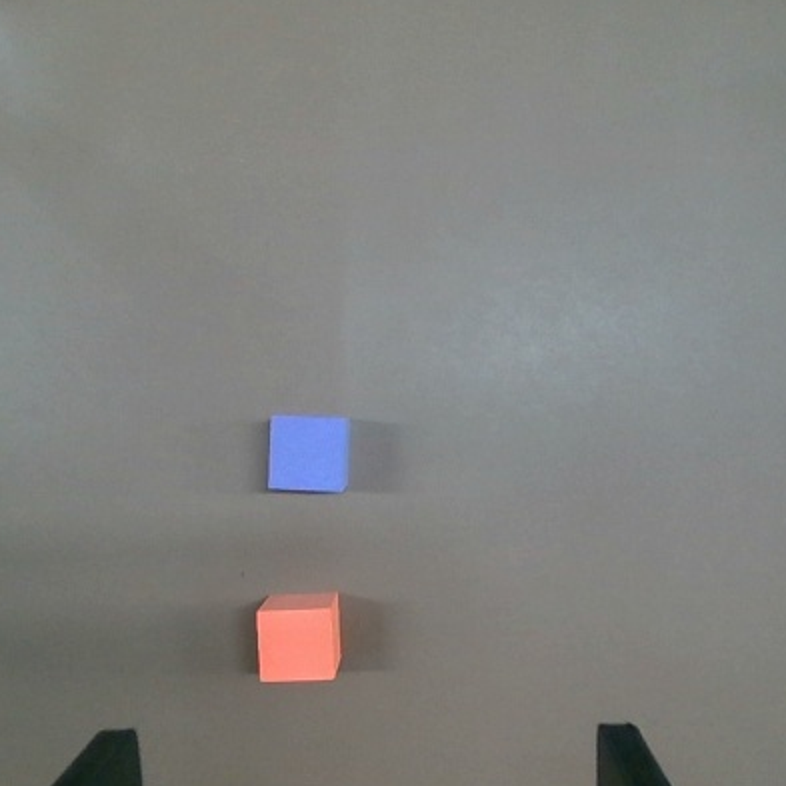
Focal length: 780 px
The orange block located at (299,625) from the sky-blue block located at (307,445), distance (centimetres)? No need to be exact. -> It's about 15cm.
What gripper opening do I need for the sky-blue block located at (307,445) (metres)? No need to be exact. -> I'd estimate 0.06m.
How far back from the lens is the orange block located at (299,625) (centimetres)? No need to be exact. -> Somewhere near 64cm.
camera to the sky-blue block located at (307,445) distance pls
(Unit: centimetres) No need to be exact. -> Somewhere near 63cm.
